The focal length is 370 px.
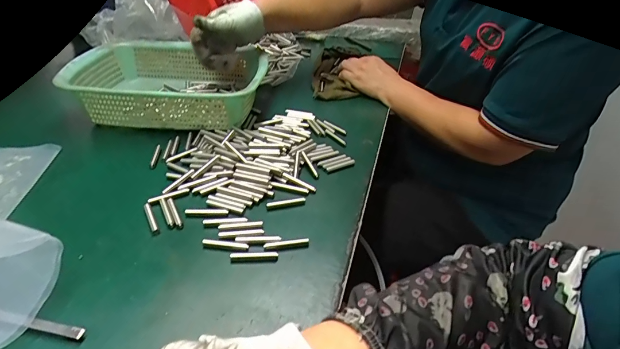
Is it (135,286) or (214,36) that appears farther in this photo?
(214,36)

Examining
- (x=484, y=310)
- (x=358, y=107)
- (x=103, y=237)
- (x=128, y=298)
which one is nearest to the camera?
(x=484, y=310)

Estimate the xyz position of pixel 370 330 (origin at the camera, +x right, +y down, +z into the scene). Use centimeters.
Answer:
(3.9, 10.0, 23.6)

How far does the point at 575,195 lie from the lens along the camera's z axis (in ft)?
2.296

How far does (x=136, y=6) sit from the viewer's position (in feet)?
2.314

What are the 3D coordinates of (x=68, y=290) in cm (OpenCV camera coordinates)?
(-22.1, 10.6, 33.8)

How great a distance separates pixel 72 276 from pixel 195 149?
0.231 metres

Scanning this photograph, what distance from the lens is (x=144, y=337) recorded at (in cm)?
30.8

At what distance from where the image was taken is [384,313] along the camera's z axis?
0.239 metres

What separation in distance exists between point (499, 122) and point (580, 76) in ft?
0.394

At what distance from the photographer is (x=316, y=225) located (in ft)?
1.413

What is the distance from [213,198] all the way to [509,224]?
1.716 ft

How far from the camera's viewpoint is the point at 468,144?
22.95 inches

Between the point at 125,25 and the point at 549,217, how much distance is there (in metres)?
0.885

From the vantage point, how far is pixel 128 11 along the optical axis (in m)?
0.690

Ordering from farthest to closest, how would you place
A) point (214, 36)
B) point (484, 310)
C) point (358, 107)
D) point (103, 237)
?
point (358, 107), point (214, 36), point (103, 237), point (484, 310)

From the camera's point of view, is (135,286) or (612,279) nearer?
(612,279)

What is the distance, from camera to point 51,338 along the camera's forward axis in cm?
30.1

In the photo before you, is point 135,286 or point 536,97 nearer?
point 135,286

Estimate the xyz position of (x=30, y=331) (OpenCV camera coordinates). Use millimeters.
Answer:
(-228, 128, 302)

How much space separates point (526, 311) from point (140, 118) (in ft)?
1.762

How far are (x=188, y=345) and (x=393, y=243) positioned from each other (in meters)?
0.526

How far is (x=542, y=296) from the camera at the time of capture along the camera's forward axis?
0.821 ft
